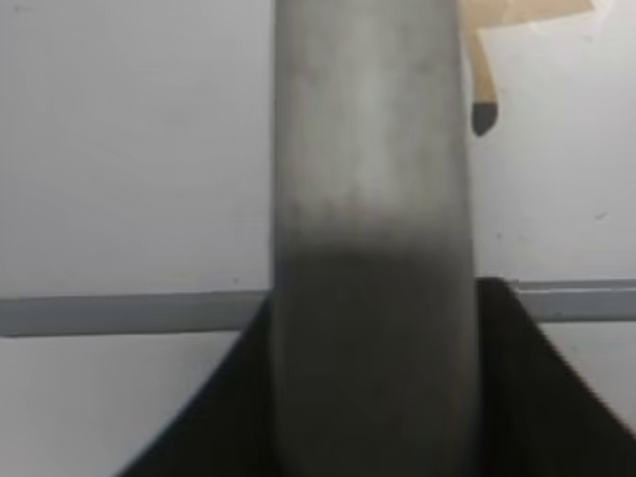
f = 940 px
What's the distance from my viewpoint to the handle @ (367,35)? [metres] 0.084 m.
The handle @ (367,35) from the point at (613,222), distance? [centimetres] 12.3 cm.
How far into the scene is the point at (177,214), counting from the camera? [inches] 8.3 in.
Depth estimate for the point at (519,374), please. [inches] 3.7 in.
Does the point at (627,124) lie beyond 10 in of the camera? Nope.
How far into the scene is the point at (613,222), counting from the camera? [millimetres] 192 mm.
